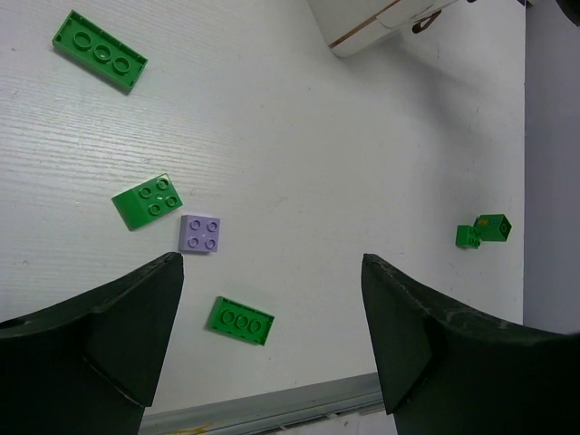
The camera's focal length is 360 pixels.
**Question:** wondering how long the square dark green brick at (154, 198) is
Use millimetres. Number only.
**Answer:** 50

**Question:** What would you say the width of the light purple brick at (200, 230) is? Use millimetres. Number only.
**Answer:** 34

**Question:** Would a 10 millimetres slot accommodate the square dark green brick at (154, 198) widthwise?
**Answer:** No

